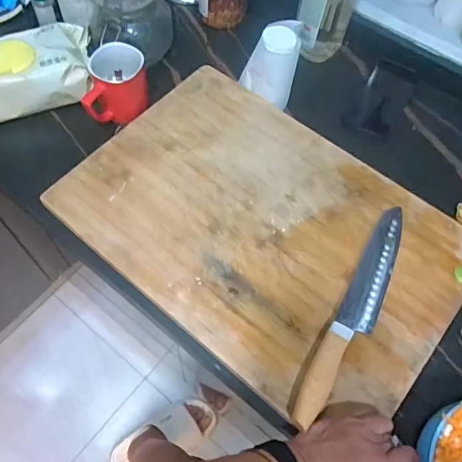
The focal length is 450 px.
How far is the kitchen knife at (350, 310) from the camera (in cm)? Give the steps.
Edges: (401, 209), (293, 424)
Actual size parallel to the image plane ≈ 27.9 cm
Apparent size = √((401 − 293)² + (424 − 209)²) = 241 px
Distance = focal length × actual size / apparent size = 450 × 27.9 / 241 = 52.1 cm
